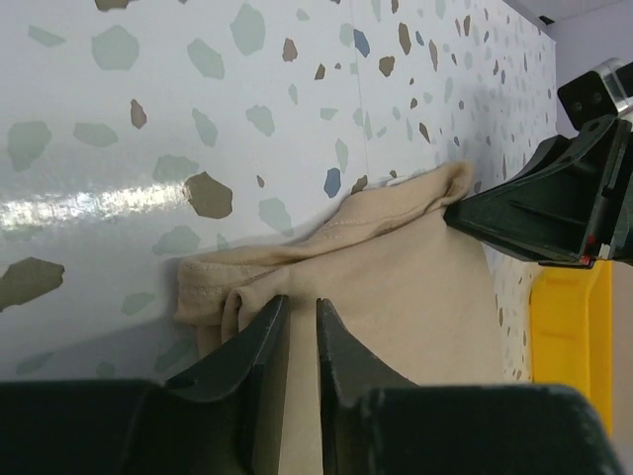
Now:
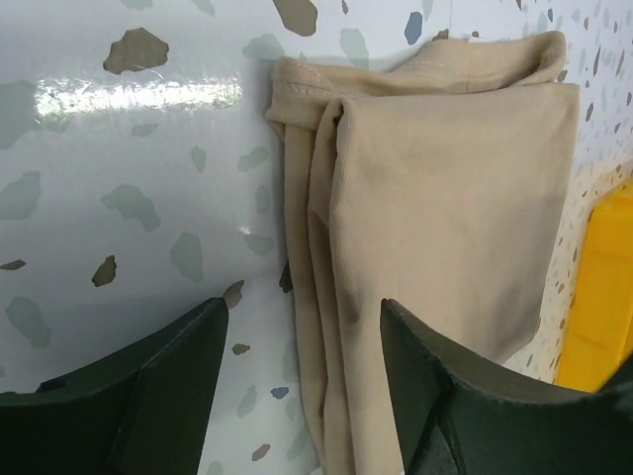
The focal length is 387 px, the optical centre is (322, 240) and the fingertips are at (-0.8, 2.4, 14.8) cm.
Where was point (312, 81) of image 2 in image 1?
[219, 280]
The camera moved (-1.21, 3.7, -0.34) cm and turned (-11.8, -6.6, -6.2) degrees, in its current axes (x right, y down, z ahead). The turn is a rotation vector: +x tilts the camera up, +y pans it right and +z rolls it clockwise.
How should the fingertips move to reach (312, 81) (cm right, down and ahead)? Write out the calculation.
In image 1: (219, 280)
Lens distortion: small
Without the rotation = (219, 280) rotated by (11.8, 6.6, 6.2) degrees = (266, 191)
Parallax in y = 191 - 81 = 110 px
Pixels from centre = 191 - 240 = -49 px
Depth = (focal length · move down - pixels from centre · move ahead) / parallax = (387 · 3.7 - (-49) · (-0.34)) / 110 = (1431.9 - 16.66) / 110 = 1415.24 / 110 = 12.9 cm
Right of the camera = (x - centre x) · depth / focal length = (312 - 322) · 12.9 / 387 = -0.3 cm
Down from the camera = (y - centre y) · depth / focal length = (81 - 240) · 12.9 / 387 = -5.3 cm
Offset = (right, down, depth) - fingertips = (-0.3, -5.3, 12.9) - (-0.8, 2.4, 14.8) = (0.5, -7.7, -1.9) cm
Would the fingertips close on that exact spot? no
